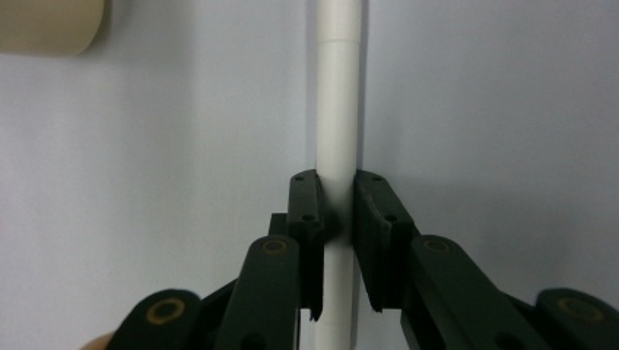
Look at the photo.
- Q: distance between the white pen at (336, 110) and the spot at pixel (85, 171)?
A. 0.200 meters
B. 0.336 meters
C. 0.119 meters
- C.
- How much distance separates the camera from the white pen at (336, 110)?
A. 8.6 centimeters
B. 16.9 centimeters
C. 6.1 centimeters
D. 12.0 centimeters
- A.
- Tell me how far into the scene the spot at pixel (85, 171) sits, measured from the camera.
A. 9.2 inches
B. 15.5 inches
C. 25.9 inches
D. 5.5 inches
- D.
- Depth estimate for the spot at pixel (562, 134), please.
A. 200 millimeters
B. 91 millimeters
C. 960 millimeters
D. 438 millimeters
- B.
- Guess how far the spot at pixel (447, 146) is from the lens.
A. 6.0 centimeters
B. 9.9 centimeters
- B.
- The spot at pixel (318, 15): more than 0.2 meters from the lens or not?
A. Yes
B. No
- B.
